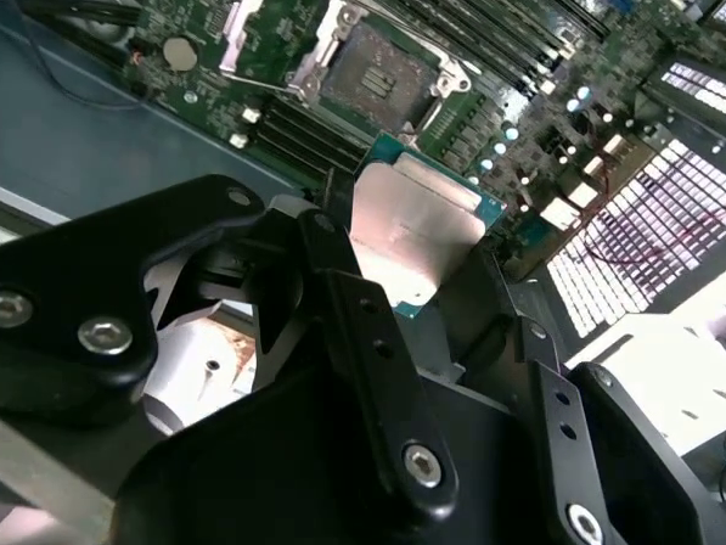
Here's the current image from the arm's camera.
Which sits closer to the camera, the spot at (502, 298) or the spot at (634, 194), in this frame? spot at (502, 298)
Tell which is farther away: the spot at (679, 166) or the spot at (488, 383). spot at (679, 166)
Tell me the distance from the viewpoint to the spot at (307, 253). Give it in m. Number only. 0.099
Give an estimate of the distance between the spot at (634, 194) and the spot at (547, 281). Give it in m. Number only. 0.077
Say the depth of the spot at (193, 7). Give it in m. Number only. 0.284
